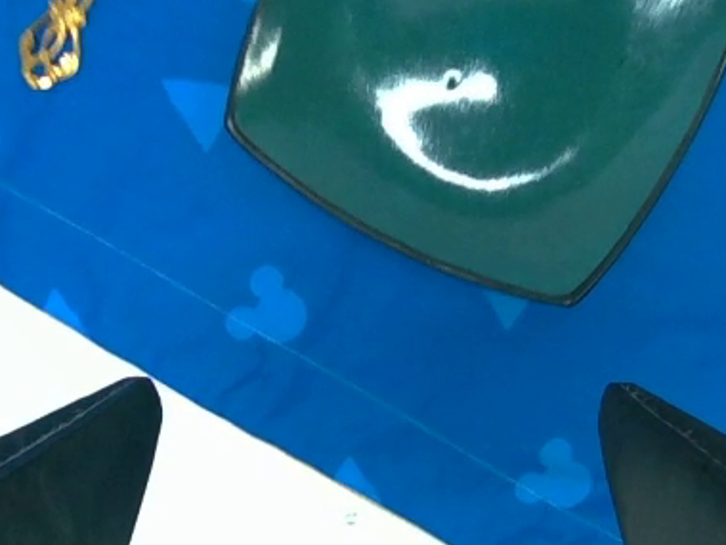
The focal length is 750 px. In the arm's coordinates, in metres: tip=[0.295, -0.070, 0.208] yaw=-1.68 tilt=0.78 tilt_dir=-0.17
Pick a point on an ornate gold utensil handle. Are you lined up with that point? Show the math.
Ornate gold utensil handle: at (52, 48)
Going straight down, the gripper lands at: (373, 302)
Gap right in the picture ≈ -0.138 m
Gap up in the picture ≈ 0.111 m
Picture right, in the arm's axes = (cos(yaw), sin(yaw)) = (cos(-1.68), sin(-1.68)) = (-0.109, -0.994)
Picture up, in the arm's axes = (-sin(yaw), cos(yaw)) = (0.994, -0.109)
Move = gap right × picture right + gap up × picture up = -0.138 × (-0.109, -0.994) + 0.111 × (0.994, -0.109) = (0.125, 0.125) m
Target = tip + move = (0.295, -0.070) + (0.125, 0.125) = (0.420, 0.055) m
Length of the move = √(0.125² + 0.125²) = 0.177 m
Lined up (within 0.02 m)? 0.177 ≥ 0.02, so no
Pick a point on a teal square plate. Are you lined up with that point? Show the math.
Teal square plate: at (497, 20)
Going straight down, the gripper lands at: (373, 302)
Gap right in the picture ≈ 0.052 m
Gap up in the picture ≈ 0.119 m
Picture right, in the arm's axes = (cos(yaw), sin(yaw)) = (cos(-1.68), sin(-1.68)) = (-0.109, -0.994)
Picture up, in the arm's axes = (-sin(yaw), cos(yaw)) = (0.994, -0.109)
Move = gap right × picture right + gap up × picture up = 0.052 × (-0.109, -0.994) + 0.119 × (0.994, -0.109) = (0.113, -0.065) m
Target = tip + move = (0.295, -0.070) + (0.113, -0.065) = (0.408, -0.135) m
Length of the move = √(0.113² + (-0.065)²) = 0.130 m
Lined up (within 0.02 m)? 0.130 ≥ 0.02, so no
